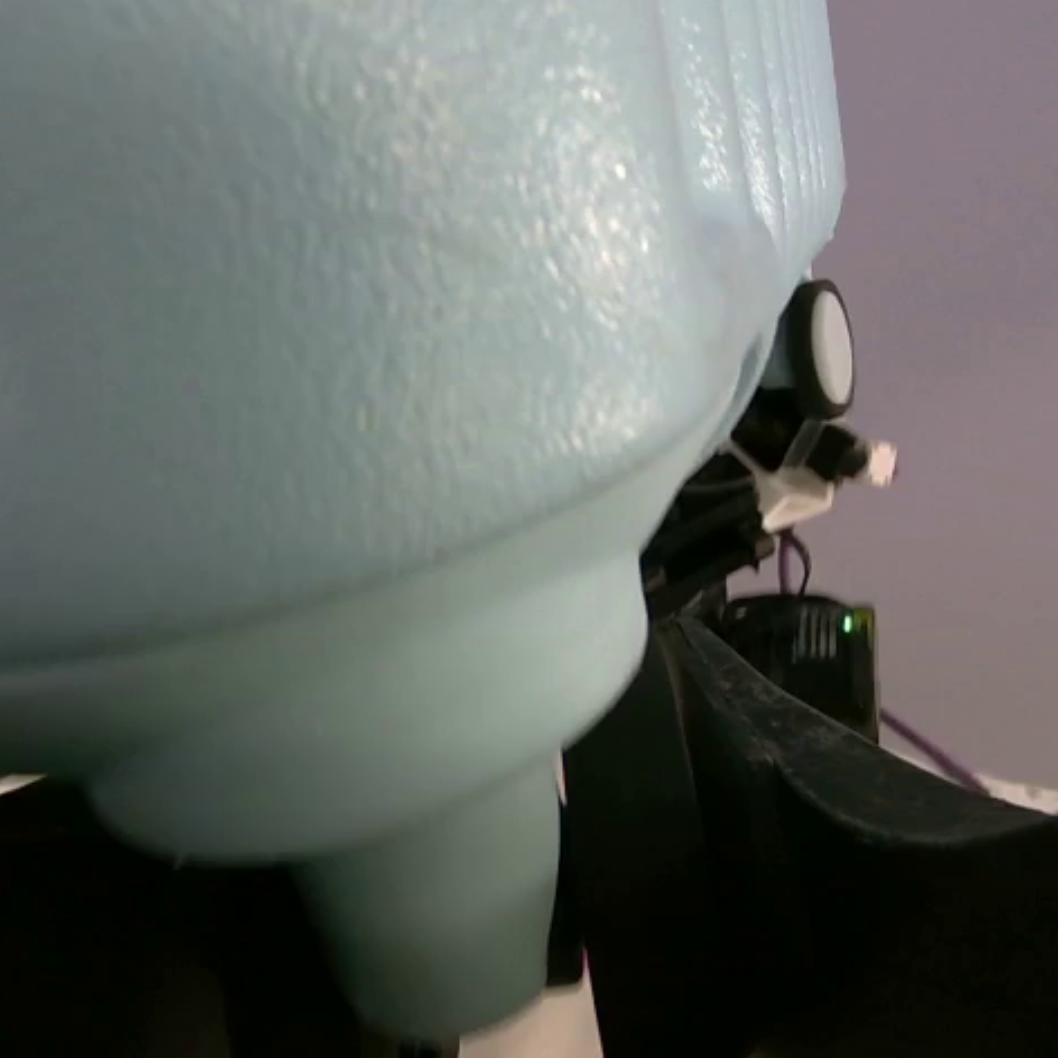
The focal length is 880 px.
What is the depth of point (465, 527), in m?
0.071
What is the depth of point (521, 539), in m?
0.074
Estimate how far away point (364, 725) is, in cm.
7.3
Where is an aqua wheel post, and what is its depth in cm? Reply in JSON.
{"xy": [431, 902], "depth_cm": 8.6}
